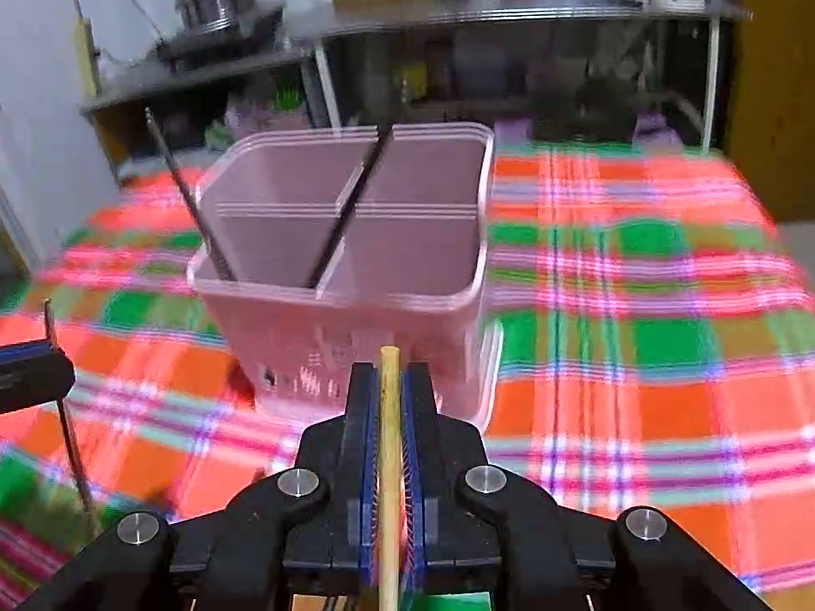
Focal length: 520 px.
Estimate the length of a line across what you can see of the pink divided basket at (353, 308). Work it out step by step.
True span ≈ 13.9 cm
Edge pixels: (338, 128), (345, 384)
Span in pixels = sqrt((345 - 338)^2 + (384 - 128)^2) = 256 px
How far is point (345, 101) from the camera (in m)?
1.414
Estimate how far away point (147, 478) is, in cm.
27.3
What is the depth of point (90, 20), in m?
1.262
